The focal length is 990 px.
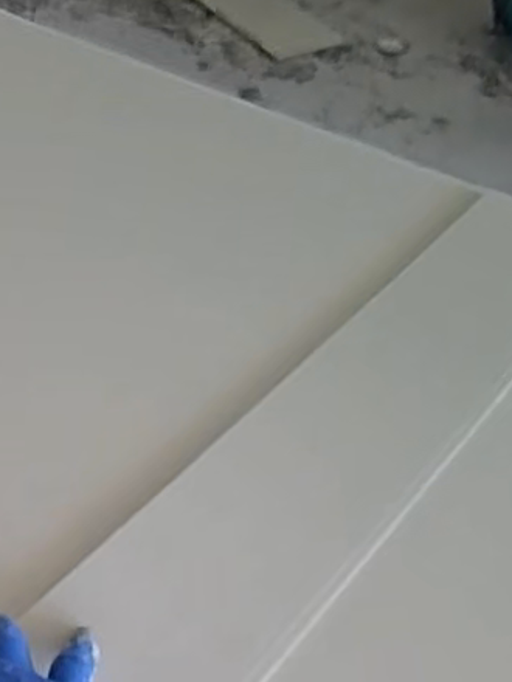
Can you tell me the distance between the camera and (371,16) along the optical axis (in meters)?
1.68

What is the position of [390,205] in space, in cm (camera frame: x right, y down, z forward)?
(13.3, -13.6, 101.2)

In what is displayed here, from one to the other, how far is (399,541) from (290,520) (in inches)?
2.92

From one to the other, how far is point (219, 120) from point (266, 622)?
2.237 feet

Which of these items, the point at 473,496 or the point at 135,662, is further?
the point at 473,496

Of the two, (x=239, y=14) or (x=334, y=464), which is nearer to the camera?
(x=334, y=464)

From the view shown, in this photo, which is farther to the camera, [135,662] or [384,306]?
[384,306]

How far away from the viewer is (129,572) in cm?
60.2

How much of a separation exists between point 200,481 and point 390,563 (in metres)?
0.13

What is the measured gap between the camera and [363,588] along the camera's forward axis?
0.64 m

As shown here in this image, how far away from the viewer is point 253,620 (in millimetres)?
601

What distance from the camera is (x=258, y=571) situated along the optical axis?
24.61 inches

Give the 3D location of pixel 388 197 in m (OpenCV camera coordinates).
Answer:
(0.131, -0.143, 1.008)

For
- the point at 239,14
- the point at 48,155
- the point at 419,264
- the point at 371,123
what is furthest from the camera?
the point at 239,14

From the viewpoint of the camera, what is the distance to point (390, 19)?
1.68 metres

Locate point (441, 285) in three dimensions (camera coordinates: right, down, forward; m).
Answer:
(0.155, -0.046, 0.855)

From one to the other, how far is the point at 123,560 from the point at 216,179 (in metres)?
0.62

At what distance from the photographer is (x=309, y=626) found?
0.61m

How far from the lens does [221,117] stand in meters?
1.14

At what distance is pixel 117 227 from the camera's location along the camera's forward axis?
3.795 feet

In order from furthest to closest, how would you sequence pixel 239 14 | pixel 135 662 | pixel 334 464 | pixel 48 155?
pixel 239 14, pixel 48 155, pixel 334 464, pixel 135 662

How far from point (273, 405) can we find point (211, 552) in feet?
0.44

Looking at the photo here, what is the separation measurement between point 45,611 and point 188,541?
0.333ft
